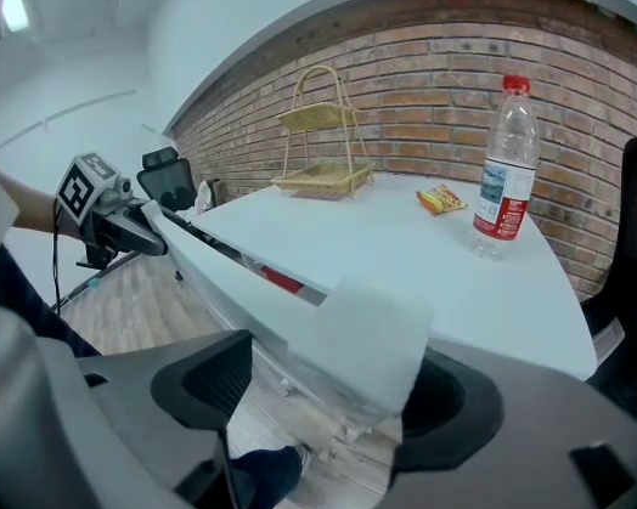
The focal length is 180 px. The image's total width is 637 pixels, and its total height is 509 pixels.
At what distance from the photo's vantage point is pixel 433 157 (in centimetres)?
51.9

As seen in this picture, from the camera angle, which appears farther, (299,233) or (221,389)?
(299,233)

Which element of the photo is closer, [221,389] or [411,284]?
[221,389]

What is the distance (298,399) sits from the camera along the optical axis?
70.8 cm

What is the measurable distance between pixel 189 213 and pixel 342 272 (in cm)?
178.7

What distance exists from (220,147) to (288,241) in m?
1.450

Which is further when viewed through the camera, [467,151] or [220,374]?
[467,151]

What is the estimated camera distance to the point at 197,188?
1944 millimetres

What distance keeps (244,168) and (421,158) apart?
3.659 ft

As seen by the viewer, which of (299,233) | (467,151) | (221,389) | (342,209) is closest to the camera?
(221,389)

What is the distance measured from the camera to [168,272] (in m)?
1.602

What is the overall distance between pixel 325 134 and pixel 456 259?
74.6 centimetres

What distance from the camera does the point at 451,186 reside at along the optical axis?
0.465 m

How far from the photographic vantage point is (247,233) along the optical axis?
34.4 centimetres

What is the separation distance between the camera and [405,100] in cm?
46.7

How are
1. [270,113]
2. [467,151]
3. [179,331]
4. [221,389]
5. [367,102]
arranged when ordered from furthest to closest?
[179,331] → [270,113] → [367,102] → [467,151] → [221,389]

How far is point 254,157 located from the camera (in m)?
1.058

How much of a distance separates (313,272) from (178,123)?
8.493ft

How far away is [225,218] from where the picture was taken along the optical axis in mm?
437

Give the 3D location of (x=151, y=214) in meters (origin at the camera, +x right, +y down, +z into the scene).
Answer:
(-0.276, -0.063, 0.239)

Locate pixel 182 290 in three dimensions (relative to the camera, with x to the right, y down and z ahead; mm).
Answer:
(-1151, 321, 1356)

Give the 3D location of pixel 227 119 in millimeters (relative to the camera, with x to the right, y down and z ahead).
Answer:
(-634, -935, 1025)

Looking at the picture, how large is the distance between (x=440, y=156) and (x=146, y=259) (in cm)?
303.3
